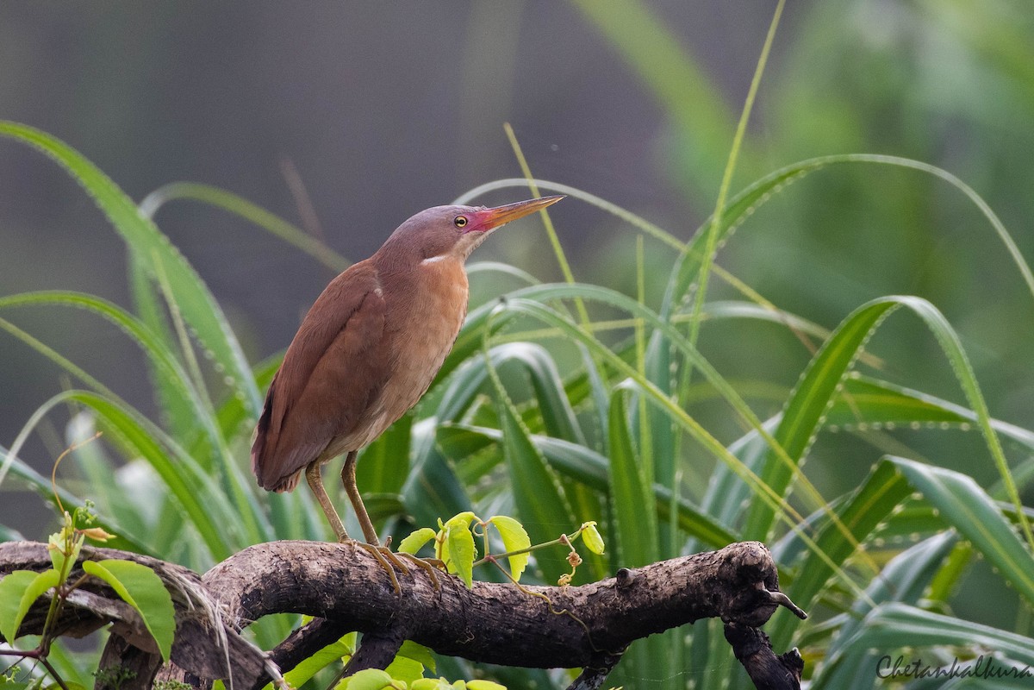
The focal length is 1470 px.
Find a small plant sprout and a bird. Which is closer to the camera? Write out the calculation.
Small plant sprout: at (507, 534), depth ≈ 80.6 cm
Bird: at (372, 351), depth ≈ 97.4 cm
Depths: 80.6 < 97.4
Closer to the camera: small plant sprout
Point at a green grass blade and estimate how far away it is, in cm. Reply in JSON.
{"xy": [586, 476], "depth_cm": 111.8}
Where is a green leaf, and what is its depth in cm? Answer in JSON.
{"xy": [812, 406], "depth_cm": 108.5}
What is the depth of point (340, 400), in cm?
97.5
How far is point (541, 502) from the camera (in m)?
1.09
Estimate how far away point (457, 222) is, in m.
1.02
